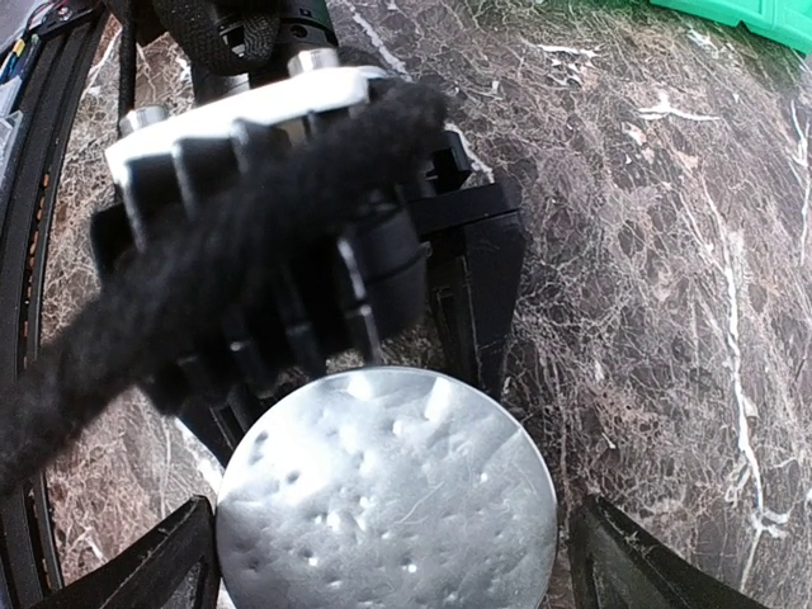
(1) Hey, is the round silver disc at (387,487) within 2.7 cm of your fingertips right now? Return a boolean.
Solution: True
